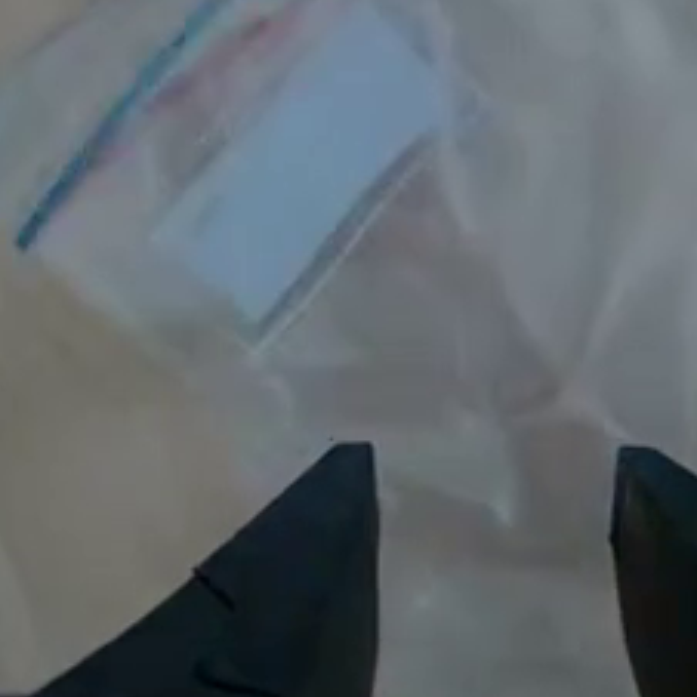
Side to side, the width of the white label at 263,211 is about 2.1 cm.
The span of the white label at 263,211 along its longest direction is 4.8 cm.
